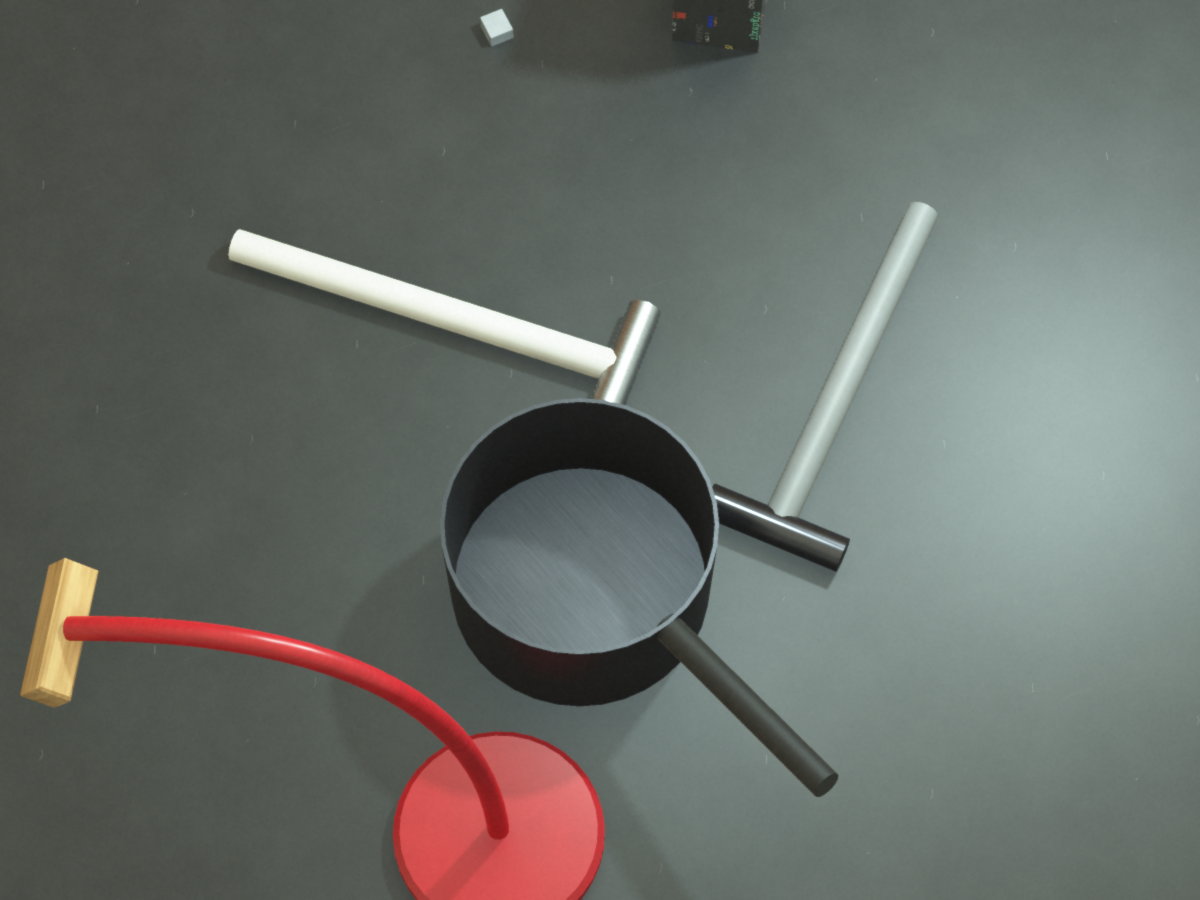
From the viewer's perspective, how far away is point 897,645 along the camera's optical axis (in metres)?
2.333

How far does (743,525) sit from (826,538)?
0.063 metres

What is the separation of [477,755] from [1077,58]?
2.723ft

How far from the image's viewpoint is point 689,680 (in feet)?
7.617

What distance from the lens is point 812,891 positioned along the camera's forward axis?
2.254 meters

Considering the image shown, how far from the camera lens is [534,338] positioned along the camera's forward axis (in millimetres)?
2412

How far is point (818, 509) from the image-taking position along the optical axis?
2.380 meters

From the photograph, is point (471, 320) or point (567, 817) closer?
point (567, 817)

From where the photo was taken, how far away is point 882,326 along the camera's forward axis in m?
2.422

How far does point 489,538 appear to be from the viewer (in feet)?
7.759

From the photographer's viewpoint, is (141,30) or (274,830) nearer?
(274,830)

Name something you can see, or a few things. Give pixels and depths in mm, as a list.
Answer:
- pot (594, 564): 2356 mm
- block (496, 27): 2544 mm

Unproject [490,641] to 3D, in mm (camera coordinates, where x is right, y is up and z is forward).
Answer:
(-79, -137, 2252)

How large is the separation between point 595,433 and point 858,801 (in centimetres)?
33.3

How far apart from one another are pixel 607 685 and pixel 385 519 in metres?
0.228

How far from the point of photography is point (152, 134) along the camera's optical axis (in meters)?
2.517

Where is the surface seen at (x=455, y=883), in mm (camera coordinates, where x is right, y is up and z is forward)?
(-103, -309, 2237)
